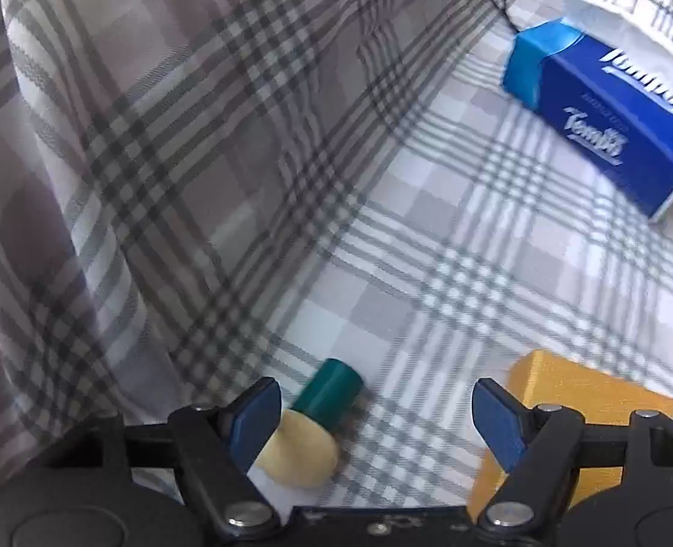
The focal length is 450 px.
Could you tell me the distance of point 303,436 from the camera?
170mm

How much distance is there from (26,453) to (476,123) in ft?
1.041

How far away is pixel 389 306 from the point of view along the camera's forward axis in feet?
0.742

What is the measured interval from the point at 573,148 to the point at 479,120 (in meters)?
0.073

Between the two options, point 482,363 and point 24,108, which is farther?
point 482,363

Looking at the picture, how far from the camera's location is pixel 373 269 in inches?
9.29

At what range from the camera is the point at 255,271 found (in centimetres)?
21.3

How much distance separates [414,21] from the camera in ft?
0.921

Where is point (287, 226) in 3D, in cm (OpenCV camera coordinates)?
(-2.5, -2.4, 22.8)

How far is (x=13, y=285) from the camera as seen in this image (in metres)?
0.106

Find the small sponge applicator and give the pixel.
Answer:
(311, 434)

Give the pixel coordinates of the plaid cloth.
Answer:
[430,254]

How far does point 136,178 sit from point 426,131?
7.92 inches

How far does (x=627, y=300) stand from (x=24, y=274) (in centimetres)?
29.0

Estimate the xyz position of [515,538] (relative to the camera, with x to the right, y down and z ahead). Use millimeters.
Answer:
(24, 38, 52)

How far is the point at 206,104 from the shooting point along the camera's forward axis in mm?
159

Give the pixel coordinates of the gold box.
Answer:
(570, 399)

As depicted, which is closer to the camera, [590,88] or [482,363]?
[482,363]

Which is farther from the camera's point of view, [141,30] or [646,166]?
[646,166]

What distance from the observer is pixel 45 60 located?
98mm
